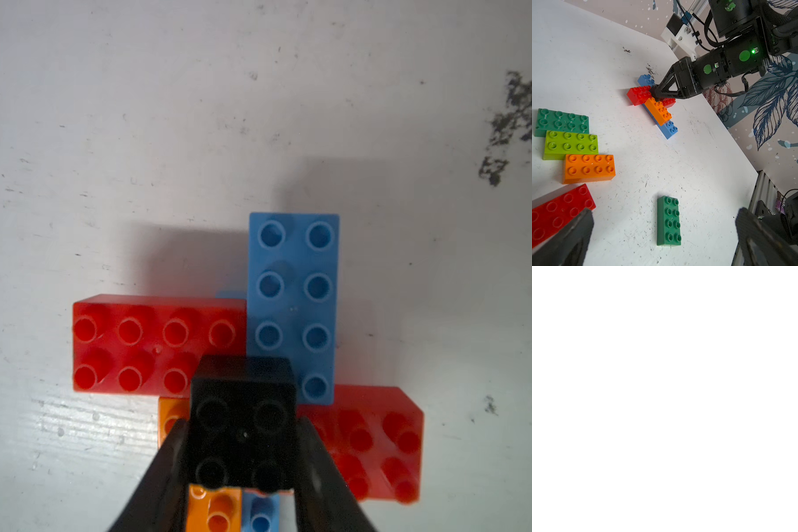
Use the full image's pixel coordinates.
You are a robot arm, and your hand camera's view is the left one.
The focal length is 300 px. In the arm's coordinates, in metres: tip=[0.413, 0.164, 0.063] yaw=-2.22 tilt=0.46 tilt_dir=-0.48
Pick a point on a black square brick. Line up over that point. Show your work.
Black square brick: at (244, 414)
Spot straight below the gripper: (242, 433)
Gap right in the picture ≈ 0.002 m
Gap up in the picture ≈ 0.011 m
Picture right, in the arm's axes = (cos(yaw), sin(yaw)) = (cos(-2.22), sin(-2.22)) = (-0.605, -0.797)
Picture up, in the arm's axes = (-sin(yaw), cos(yaw)) = (0.797, -0.605)
Move = gap right × picture right + gap up × picture up = 0.002 × (-0.605, -0.797) + 0.011 × (0.797, -0.605) = (0.008, -0.008) m
Goal = tip + move = (0.413, 0.164) + (0.008, -0.008) = (0.421, 0.156) m
Distance to move = √(0.008² + (-0.008)²) = 0.011 m
Lined up before moving (within 0.02 m)? 0.011 < 0.02, so yes
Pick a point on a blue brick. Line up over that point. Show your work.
Blue brick: at (294, 299)
Spot straight below the gripper: (242, 433)
Gap right in the picture ≈ 0.017 m
Gap up in the picture ≈ 0.039 m
Picture right, in the arm's axes = (cos(yaw), sin(yaw)) = (cos(-2.22), sin(-2.22)) = (-0.605, -0.797)
Picture up, in the arm's axes = (-sin(yaw), cos(yaw)) = (0.797, -0.605)
Move = gap right × picture right + gap up × picture up = 0.017 × (-0.605, -0.797) + 0.039 × (0.797, -0.605) = (0.021, -0.037) m
Goal = tip + move = (0.413, 0.164) + (0.021, -0.037) = (0.434, 0.127) m
Distance to move = √(0.021² + (-0.037)²) = 0.043 m
Lined up before moving (within 0.02 m)? 0.043 ≥ 0.02, so no
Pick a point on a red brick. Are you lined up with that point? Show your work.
Red brick: at (159, 343)
Spot straight below the gripper: (242, 433)
Gap right in the picture ≈ -0.032 m
Gap up in the picture ≈ 0.022 m
Picture right, in the arm's axes = (cos(yaw), sin(yaw)) = (cos(-2.22), sin(-2.22)) = (-0.605, -0.797)
Picture up, in the arm's axes = (-sin(yaw), cos(yaw)) = (0.797, -0.605)
Move = gap right × picture right + gap up × picture up = -0.032 × (-0.605, -0.797) + 0.022 × (0.797, -0.605) = (0.037, 0.012) m
Goal = tip + move = (0.413, 0.164) + (0.037, 0.012) = (0.450, 0.176) m
Distance to move = √(0.037² + 0.012²) = 0.039 m
Lined up (within 0.02 m)? 0.039 ≥ 0.02, so no
